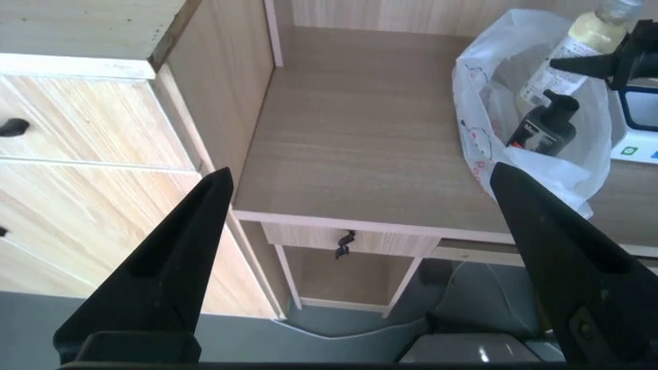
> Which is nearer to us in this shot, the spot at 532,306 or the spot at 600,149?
The spot at 600,149.
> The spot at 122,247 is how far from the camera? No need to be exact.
Roughly 63cm.
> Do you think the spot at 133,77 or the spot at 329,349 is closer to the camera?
The spot at 133,77.
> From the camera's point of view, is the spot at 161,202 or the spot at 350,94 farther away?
The spot at 350,94.
